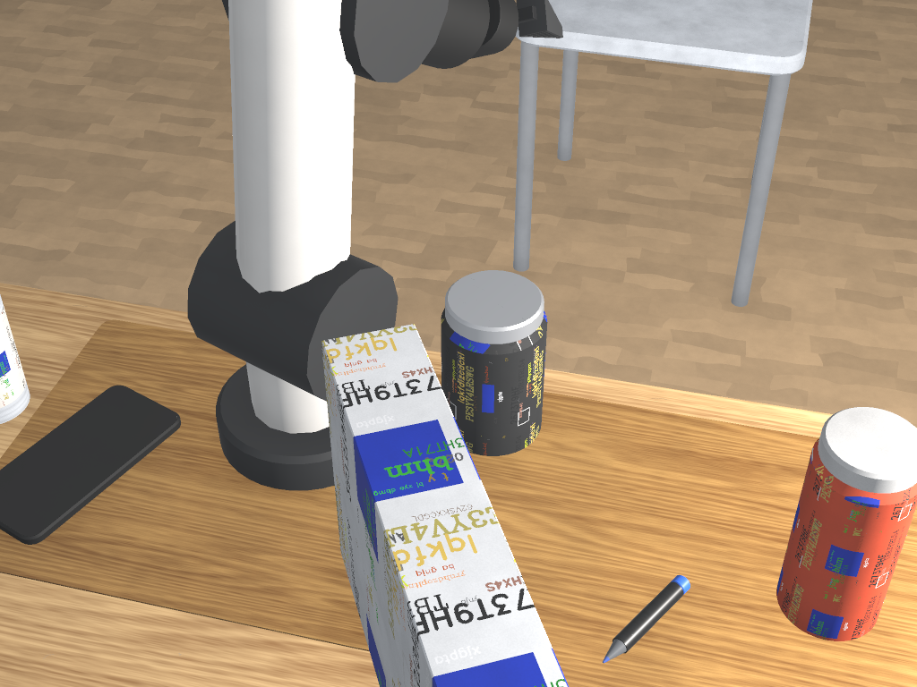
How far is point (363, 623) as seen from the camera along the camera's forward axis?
79.9cm

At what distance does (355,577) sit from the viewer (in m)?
0.79

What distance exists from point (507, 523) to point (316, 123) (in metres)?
0.31

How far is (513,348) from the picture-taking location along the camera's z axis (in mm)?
858

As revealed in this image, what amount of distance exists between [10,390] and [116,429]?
3.51 inches

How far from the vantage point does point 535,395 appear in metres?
0.90

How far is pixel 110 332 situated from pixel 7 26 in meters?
2.16

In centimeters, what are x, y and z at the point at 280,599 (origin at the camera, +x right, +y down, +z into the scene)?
(-11.8, 17.0, 82.5)

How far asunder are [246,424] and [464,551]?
0.34 m

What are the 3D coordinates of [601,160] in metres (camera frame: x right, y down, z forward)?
(0.282, -0.362, 2.461)

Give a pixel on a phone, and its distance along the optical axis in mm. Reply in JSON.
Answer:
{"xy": [80, 461], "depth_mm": 912}

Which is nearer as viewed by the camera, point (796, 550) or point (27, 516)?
point (796, 550)

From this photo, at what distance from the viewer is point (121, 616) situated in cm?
81.6

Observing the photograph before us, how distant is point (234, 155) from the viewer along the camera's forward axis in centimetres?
79.6

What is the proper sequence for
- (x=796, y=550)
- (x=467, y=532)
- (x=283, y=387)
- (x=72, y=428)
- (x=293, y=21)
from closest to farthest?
1. (x=467, y=532)
2. (x=293, y=21)
3. (x=796, y=550)
4. (x=283, y=387)
5. (x=72, y=428)

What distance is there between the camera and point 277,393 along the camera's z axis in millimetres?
875

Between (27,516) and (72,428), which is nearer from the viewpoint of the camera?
(27,516)

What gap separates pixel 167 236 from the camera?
226.0 cm
